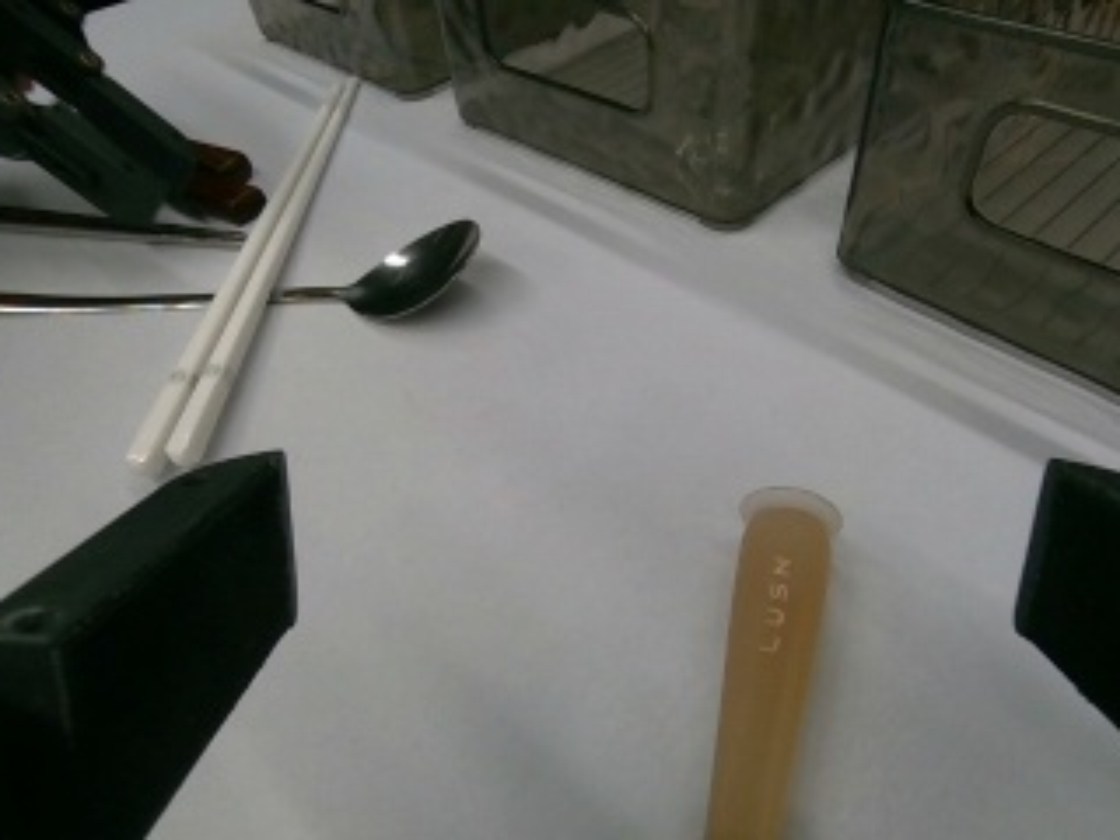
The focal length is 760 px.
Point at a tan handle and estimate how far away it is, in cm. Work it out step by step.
Position in the image: (782, 586)
Edge pixels: (725, 661), (809, 671)
Size in the image = √((809 - 725)² + (671 - 661)²) = 85 px
Physical size ≈ 1.5 cm
Distance = focal length · physical size / size in the image = 760 · 1.5 / 85 = 13.4 cm
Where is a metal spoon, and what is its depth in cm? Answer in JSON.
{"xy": [414, 271], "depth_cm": 22.9}
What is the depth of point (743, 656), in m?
0.14
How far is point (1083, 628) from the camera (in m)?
0.08
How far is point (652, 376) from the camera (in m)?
0.21
